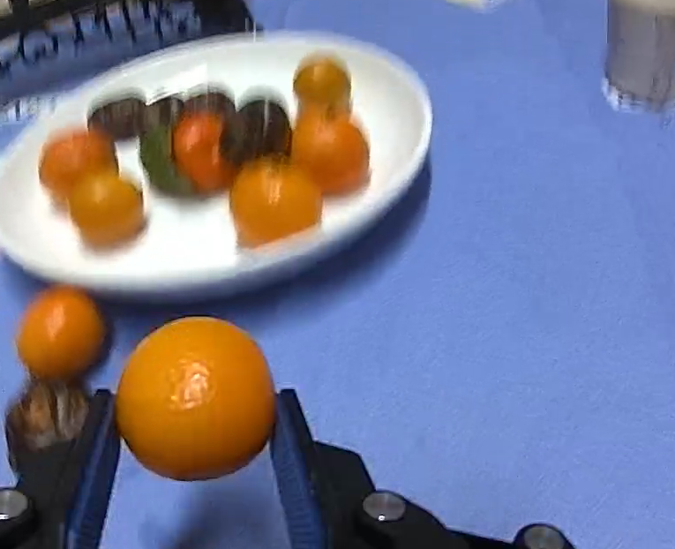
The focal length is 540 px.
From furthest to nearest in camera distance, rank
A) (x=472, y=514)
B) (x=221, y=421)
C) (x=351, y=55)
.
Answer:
(x=351, y=55)
(x=472, y=514)
(x=221, y=421)

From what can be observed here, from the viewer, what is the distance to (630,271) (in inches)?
9.07

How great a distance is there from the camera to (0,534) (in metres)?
0.059

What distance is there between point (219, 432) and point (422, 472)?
9.9 centimetres

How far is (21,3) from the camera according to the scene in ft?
1.220

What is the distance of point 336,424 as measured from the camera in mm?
192

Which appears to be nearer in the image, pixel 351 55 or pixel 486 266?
pixel 486 266

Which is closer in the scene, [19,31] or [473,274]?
[473,274]

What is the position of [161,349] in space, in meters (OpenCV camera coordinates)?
(-0.036, 0.016, 0.107)

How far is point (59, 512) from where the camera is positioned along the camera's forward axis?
6.8cm

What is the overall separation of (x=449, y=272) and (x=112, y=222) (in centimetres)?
15.9

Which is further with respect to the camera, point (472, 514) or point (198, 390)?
point (472, 514)

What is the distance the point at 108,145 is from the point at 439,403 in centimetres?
21.6

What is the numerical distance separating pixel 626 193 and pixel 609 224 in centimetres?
3.2

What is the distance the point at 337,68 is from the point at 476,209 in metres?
0.121

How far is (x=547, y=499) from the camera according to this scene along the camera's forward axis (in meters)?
0.164

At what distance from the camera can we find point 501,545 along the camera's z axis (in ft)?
0.251

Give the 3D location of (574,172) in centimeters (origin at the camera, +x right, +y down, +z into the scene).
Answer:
(13.8, -5.5, 28.5)

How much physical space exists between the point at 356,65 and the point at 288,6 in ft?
0.764

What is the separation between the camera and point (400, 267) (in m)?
0.245

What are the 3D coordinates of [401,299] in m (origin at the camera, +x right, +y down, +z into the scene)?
(0.028, 0.011, 0.232)

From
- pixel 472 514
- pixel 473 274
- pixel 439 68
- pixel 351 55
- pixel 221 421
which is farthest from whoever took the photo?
pixel 439 68

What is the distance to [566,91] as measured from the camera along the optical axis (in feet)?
1.154
